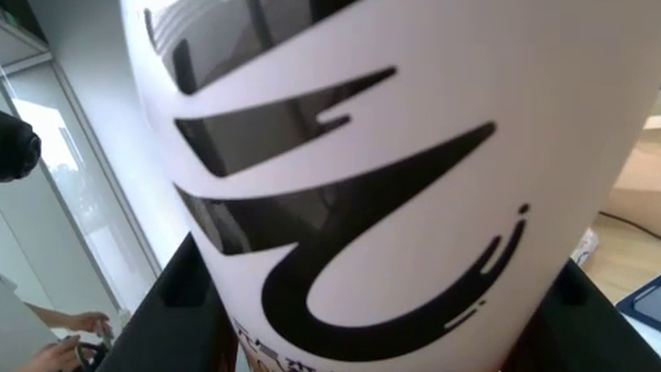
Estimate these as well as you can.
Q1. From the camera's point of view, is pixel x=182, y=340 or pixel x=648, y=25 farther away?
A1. pixel x=182, y=340

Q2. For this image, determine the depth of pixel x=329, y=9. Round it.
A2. 4cm

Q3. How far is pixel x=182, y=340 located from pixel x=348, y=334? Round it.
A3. 3cm

